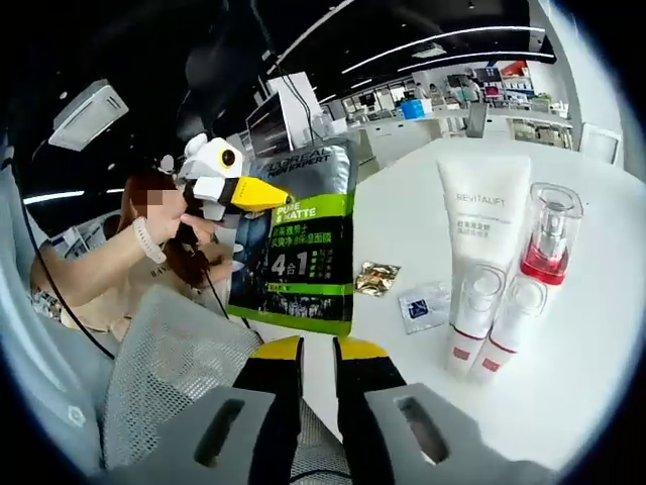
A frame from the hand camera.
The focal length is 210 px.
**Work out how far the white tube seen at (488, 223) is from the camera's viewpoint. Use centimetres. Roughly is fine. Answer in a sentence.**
The z-distance from the camera to the white tube seen at (488, 223) is 10 centimeters.

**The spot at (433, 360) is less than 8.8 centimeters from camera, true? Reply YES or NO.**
NO

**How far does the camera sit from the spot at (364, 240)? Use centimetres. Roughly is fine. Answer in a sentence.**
From the lens, the spot at (364, 240) is about 40 centimeters away.

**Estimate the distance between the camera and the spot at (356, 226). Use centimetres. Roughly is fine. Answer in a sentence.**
Looking through the camera, the spot at (356, 226) is about 45 centimeters away.

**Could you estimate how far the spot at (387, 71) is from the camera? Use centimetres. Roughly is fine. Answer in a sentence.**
Measured from the camera, the spot at (387, 71) is 391 centimeters away.

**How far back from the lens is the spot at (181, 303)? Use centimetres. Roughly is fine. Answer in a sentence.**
The range from the camera to the spot at (181, 303) is 22 centimeters.

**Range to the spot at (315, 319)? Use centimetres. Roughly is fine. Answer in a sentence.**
The depth at the spot at (315, 319) is 13 centimeters.

